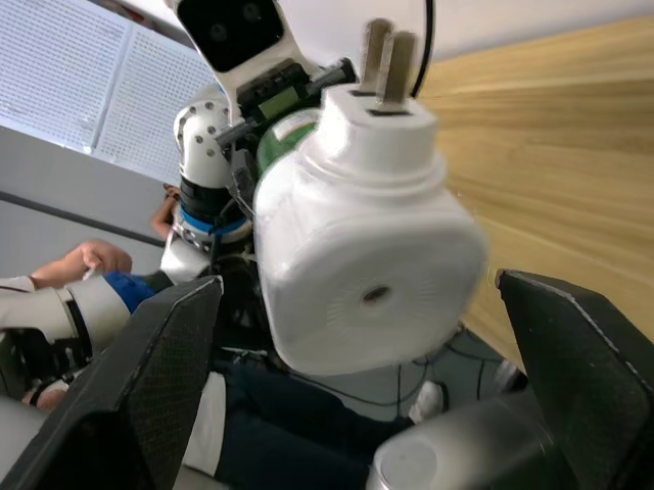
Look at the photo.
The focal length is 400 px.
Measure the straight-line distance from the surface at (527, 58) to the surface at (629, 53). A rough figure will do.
about 11 cm

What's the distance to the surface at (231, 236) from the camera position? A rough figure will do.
about 34 cm

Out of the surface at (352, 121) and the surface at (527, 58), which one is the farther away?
the surface at (527, 58)

